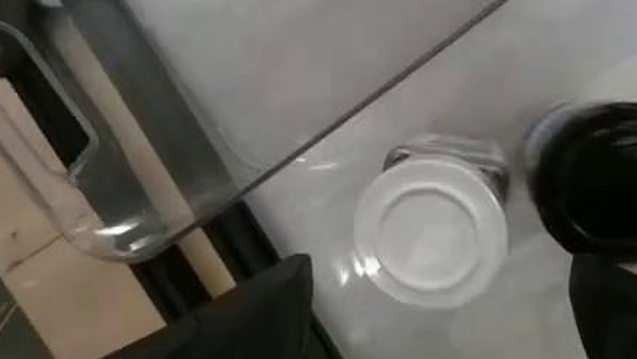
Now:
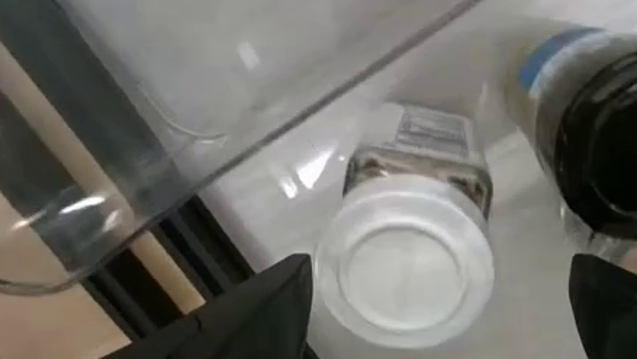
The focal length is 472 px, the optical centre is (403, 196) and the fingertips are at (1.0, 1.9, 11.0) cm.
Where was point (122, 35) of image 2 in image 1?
[212, 89]
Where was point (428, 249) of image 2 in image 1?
[451, 212]
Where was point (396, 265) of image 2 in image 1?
[422, 224]
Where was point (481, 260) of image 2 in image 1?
[497, 229]
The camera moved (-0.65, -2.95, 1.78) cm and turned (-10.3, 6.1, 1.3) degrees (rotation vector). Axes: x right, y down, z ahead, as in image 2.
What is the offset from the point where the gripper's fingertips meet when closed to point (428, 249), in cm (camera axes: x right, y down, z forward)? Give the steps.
In image 1: (451, 212)
Lens distortion: small
Without the rotation = (451, 212) rotated by (10.3, -6.1, -1.3) degrees = (400, 126)
Shift in y = 126 - 249 = -123 px
Pixels from centre = 126 - 196 = -70 px
Depth = (focal length * move down - pixels from centre * move ahead) / shift = (472 * (-2.95) - (-70) * 1.78) / (-123) = (-1392.4 - (-124.6)) / (-123) = -1267.8 / (-123) = 10.3 cm
Right of the camera = (x - centre x) * depth / focal length = (428 - 403) * 10.3 / 472 = 0.5 cm
Down from the camera = (y - centre y) * depth / focal length = (249 - 196) * 10.3 / 472 = 1.2 cm
From the fingertips = (right, down, depth) - fingertips = (0.5, 1.2, 10.3) - (1.0, 1.9, 11.0) = (-0.5, -0.7, -0.7) cm
Between the fingers? yes
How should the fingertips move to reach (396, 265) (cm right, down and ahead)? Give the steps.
In image 1: (422, 224)
Lens distortion: small
Without the rotation = (422, 224) rotated by (10.3, -6.1, -1.3) degrees = (371, 139)
Shift in y = 139 - 265 = -126 px
Pixels from centre = 139 - 196 = -57 px
Depth = (focal length * move down - pixels from centre * move ahead) / shift = (472 * (-2.95) - (-57) * 1.78) / (-126) = (-1392.4 - (-101.46)) / (-126) = -1290.94 / (-126) = 10.2 cm
Right of the camera = (x - centre x) * depth / focal length = (396 - 403) * 10.2 / 472 = -0.2 cm
Down from the camera = (y - centre y) * depth / focal length = (265 - 196) * 10.2 / 472 = 1.5 cm
From the fingertips = (right, down, depth) - fingertips = (-0.2, 1.5, 10.2) - (1.0, 1.9, 11.0) = (-1.2, -0.4, -0.8) cm
Between the fingers? yes
